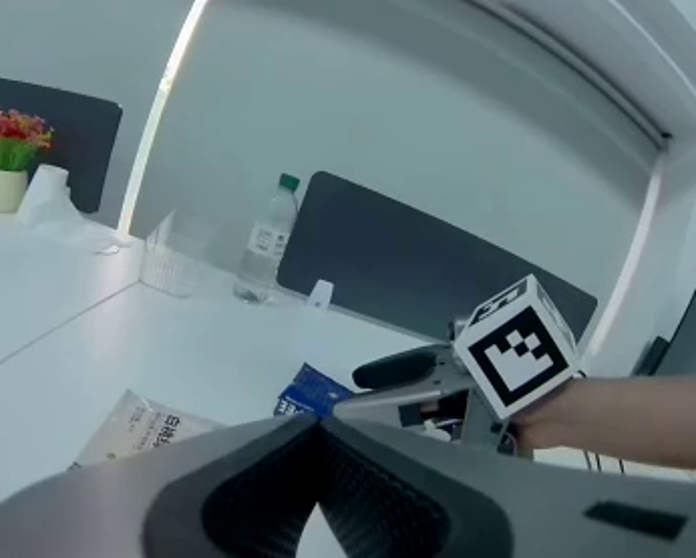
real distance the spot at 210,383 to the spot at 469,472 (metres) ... 0.265
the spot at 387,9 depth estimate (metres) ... 0.708
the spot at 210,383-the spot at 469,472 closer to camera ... spot at 469,472
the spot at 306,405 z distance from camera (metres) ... 0.280
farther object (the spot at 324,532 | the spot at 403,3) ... spot at 403,3
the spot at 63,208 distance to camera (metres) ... 0.397
